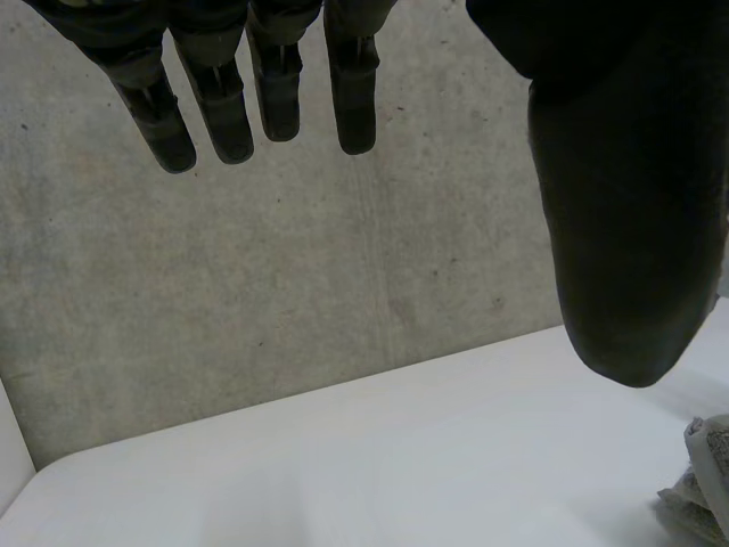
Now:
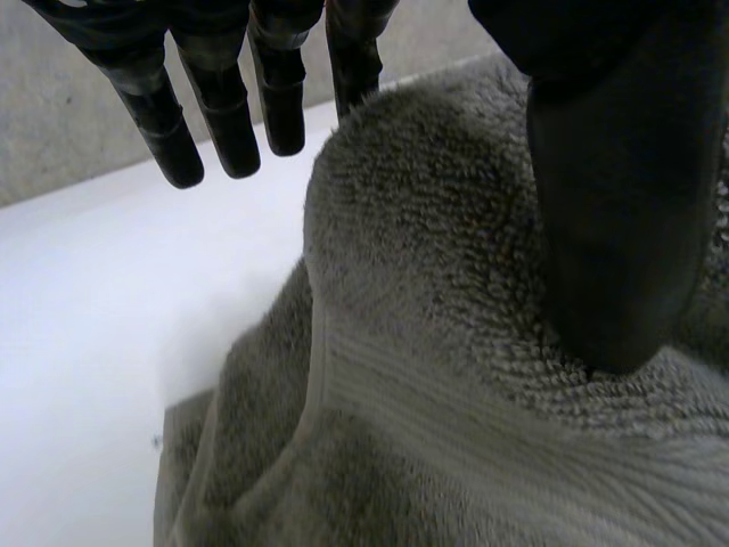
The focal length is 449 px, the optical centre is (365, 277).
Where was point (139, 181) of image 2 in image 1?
[300, 422]
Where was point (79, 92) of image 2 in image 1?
[269, 338]
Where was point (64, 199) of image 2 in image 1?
[238, 427]
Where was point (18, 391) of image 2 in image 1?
out of view
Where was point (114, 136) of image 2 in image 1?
[286, 371]
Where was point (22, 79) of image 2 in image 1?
[233, 329]
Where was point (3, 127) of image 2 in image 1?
[210, 362]
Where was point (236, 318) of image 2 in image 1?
out of view
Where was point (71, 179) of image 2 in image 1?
[245, 403]
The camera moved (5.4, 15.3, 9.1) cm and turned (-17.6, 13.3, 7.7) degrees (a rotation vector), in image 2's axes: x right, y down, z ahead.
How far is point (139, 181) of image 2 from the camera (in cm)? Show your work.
Match in image 1: (300, 422)
Lens distortion: small
With the camera's turn undone = (300, 422) rotated by (17.6, -13.3, -7.7) degrees = (205, 298)
Disparity in y = 298 - 181 = 117 px
Pixels from centre = 298 - 277 = 21 px
Depth = (focal length * move down - pixels from centre * move ahead) / disparity = (449 * 15.3 - 21 * 9.1) / 117 = (6869.7 - 191.1) / 117 = 6678.6 / 117 = 57.1 cm
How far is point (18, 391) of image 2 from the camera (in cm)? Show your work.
Match in image 1: out of view, so can't triangulate
Depth ~ 29.0 cm
